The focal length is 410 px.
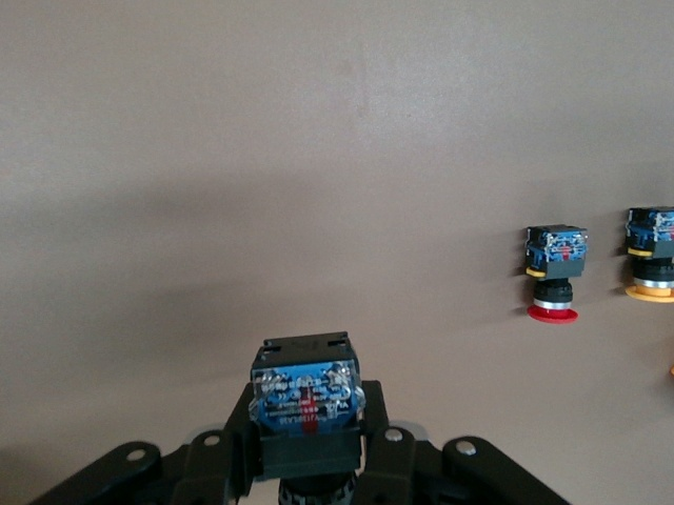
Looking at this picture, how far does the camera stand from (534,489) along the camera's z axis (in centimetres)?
9.2

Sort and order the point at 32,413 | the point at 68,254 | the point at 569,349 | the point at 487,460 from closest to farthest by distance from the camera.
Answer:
the point at 487,460 < the point at 68,254 < the point at 32,413 < the point at 569,349

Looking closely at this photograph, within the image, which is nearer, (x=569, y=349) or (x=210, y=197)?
(x=210, y=197)

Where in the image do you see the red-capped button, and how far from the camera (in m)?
(553, 282), 0.327 m

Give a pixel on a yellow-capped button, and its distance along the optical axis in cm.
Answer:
(652, 258), 33.7 cm

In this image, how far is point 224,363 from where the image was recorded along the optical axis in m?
0.34

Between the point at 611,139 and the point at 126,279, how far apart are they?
1.308 ft

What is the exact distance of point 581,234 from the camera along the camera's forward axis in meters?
0.32

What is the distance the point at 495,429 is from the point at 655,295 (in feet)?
0.60

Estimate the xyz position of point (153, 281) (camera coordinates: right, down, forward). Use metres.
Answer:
(-0.143, 0.021, 0.312)

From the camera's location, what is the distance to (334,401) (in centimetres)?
13.0

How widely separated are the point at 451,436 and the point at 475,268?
0.541 feet

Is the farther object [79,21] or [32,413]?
[32,413]

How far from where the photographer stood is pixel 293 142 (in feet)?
0.98

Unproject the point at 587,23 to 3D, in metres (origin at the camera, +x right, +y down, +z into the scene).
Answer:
(0.185, -0.172, 0.301)

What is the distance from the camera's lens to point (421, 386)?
36.4cm

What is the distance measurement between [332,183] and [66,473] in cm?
33.2

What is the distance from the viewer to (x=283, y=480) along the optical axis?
0.14 meters

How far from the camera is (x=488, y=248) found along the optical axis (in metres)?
0.34
